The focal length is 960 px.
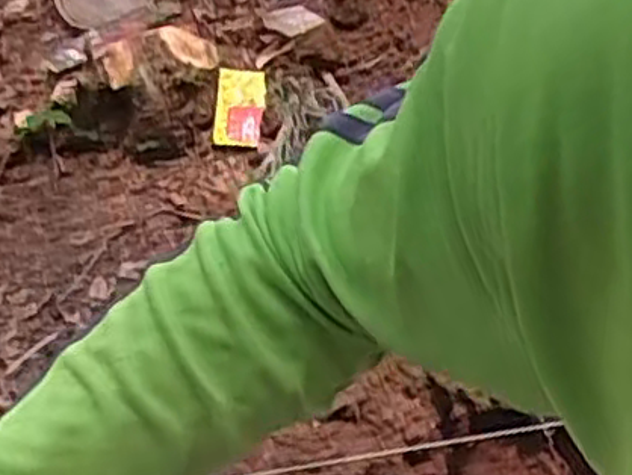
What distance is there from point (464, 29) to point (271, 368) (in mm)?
204

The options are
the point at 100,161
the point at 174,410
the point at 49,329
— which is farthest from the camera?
the point at 100,161

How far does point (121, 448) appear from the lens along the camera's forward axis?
1.365 feet

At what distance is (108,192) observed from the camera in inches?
39.83

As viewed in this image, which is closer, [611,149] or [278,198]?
[611,149]

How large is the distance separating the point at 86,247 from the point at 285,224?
1.954 ft

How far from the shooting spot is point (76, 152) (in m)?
1.029

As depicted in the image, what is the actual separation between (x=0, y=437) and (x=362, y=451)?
500 mm

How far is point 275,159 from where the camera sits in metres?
1.001

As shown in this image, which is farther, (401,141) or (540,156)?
(401,141)

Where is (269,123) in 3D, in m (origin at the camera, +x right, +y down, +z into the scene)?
(-0.050, -0.124, 1.043)

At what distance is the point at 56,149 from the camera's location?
102.8 centimetres

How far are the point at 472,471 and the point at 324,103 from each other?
40.1 cm

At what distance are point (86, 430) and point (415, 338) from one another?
0.154m

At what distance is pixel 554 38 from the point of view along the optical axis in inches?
8.77

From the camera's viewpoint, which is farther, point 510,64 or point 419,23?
point 419,23

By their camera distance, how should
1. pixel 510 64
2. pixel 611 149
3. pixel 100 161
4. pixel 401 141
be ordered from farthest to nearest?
pixel 100 161, pixel 401 141, pixel 510 64, pixel 611 149

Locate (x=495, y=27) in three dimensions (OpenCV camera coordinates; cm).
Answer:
(4.5, -5.3, 24.5)

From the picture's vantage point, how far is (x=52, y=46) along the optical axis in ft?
3.716

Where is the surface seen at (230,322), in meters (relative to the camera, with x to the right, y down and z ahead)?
(-0.037, 0.037, 0.414)

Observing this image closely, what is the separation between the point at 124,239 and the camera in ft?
3.199

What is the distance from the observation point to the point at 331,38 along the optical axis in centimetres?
109.7

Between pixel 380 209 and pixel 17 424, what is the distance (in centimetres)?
19.5
